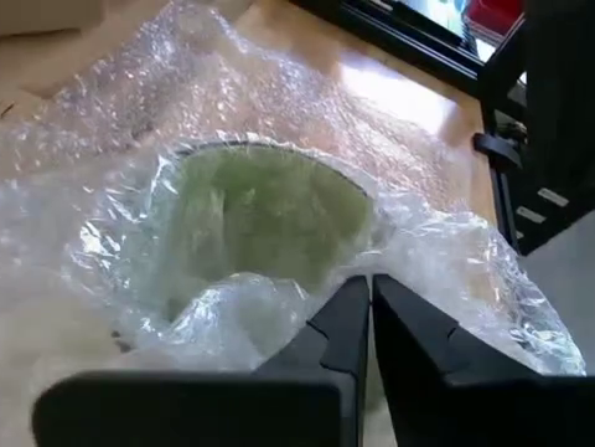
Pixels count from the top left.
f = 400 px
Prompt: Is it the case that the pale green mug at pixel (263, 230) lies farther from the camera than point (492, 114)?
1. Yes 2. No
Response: 2

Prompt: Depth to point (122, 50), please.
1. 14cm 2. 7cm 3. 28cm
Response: 3

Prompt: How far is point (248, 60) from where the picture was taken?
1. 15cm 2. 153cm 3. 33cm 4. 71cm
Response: 3

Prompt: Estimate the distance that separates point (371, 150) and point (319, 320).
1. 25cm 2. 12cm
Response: 1

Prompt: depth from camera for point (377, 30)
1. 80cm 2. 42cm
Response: 2

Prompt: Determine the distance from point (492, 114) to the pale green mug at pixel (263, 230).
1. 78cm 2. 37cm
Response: 2

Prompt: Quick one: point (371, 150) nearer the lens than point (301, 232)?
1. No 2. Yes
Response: 1

